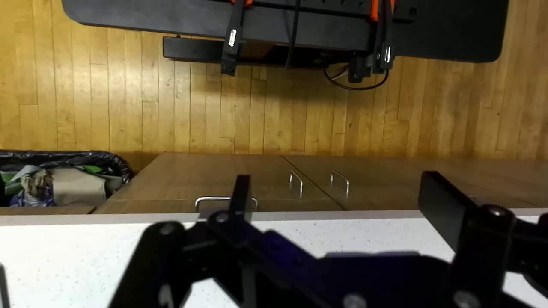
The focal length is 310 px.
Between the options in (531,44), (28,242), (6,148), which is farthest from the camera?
(531,44)

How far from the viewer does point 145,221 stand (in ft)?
1.31

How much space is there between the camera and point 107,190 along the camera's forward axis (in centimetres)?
75.5

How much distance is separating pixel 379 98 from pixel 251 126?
565 mm

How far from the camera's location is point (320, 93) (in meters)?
1.30

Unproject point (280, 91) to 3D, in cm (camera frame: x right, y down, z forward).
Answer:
(1.6, -25.7, 126.7)

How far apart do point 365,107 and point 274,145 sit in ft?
1.41

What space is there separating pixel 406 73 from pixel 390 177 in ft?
2.20

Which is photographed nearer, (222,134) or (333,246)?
(333,246)

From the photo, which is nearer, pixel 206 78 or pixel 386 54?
pixel 386 54

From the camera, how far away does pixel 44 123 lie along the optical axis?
1.13 m

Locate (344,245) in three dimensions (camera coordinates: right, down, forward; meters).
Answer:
(0.097, 0.128, 0.445)

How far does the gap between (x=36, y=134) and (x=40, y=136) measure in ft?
0.05

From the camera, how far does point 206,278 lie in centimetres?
11.8

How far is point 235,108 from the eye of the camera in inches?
48.86

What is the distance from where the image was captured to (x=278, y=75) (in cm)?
125.7

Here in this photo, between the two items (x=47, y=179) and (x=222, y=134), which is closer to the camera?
(x=47, y=179)

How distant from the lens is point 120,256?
390 mm

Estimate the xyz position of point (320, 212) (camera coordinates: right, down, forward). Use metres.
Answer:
(0.063, 0.083, 0.451)

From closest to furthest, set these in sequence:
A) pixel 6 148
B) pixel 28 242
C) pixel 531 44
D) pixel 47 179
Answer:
pixel 28 242 → pixel 47 179 → pixel 6 148 → pixel 531 44

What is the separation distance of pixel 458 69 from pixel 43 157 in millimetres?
1556

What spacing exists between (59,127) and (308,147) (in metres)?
0.94

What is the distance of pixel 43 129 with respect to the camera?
3.701ft
